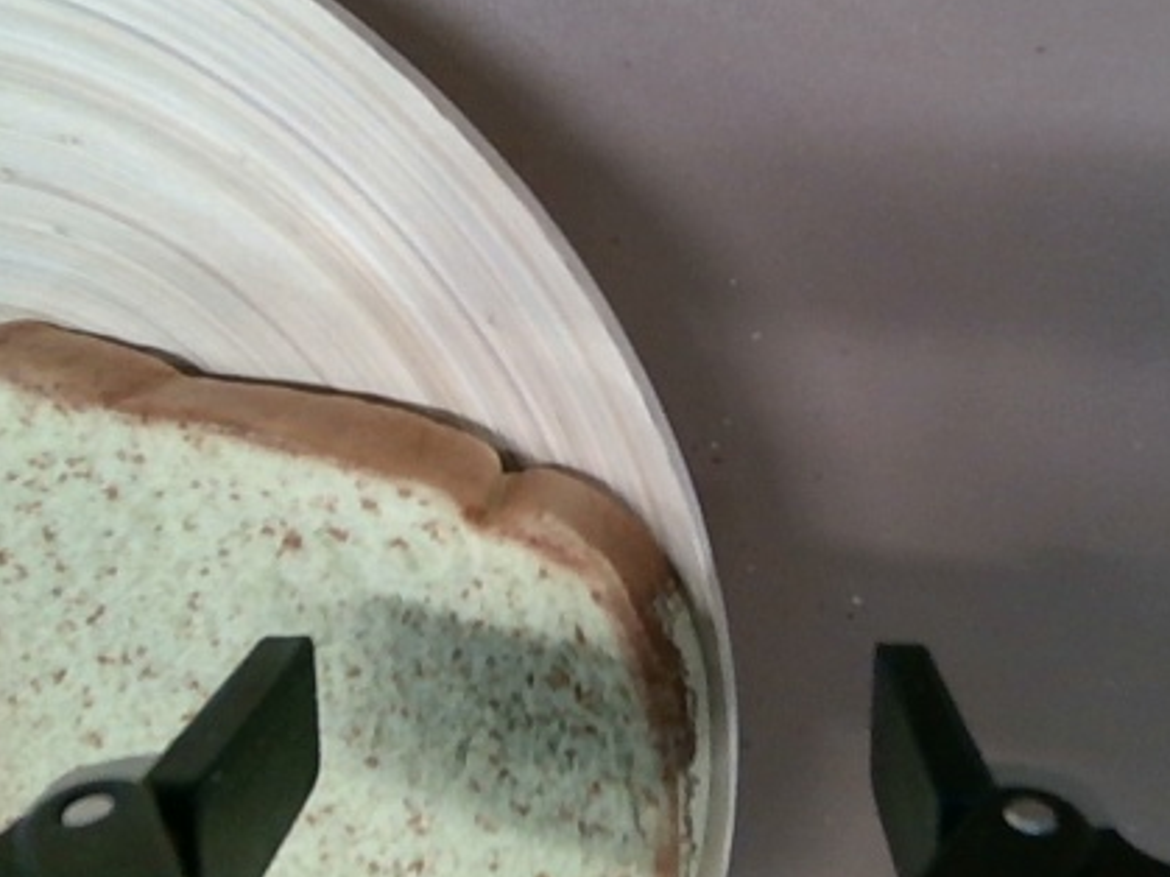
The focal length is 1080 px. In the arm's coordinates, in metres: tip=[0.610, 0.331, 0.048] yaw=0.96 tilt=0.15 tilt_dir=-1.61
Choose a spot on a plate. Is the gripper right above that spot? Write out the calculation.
Plate: pixel (62, 110)
Spot straight below the gripper: (603, 677)
Error right in the picture: about -0.091 m
Error up in the picture: about 0.085 m
Picture right, in the arm's axes = (cos(yaw), sin(yaw)) = (cos(0.96), sin(0.96)) = (0.574, 0.819)
Picture up, in the arm's axes = (-sin(yaw), cos(yaw)) = (-0.819, 0.574)
Move = error right * picture right + error up * picture up = -0.091 * (0.574, 0.819) + 0.085 * (-0.819, 0.574) = (-0.122, -0.026) m
Goal = tip + move = (0.610, 0.331) + (-0.122, -0.026) = (0.488, 0.305) m
Distance to move = sqrt((-0.122)^2 + (-0.026)^2) = 0.125 m
Lined up (within 0.02 m)? 0.125 >= 0.02, so no
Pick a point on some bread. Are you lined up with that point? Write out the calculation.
Bread: pixel (154, 515)
Spot straight below the gripper: (603, 677)
Error right in the picture: about -0.073 m
Error up in the picture: about 0.021 m
Picture right, in the arm's axes = (cos(yaw), sin(yaw)) = (cos(0.96), sin(0.96)) = (0.574, 0.819)
Picture up, in the arm's axes = (-sin(yaw), cos(yaw)) = (-0.819, 0.574)
Move = error right * picture right + error up * picture up = -0.073 * (0.574, 0.819) + 0.021 * (-0.819, 0.574) = (-0.059, -0.048) m
Goal = tip + move = (0.610, 0.331) + (-0.059, -0.048) = (0.551, 0.283) m
Distance to move = sqrt((-0.059)^2 + (-0.048)^2) = 0.076 m
Lined up (within 0.02 m)? 0.076 >= 0.02, so no
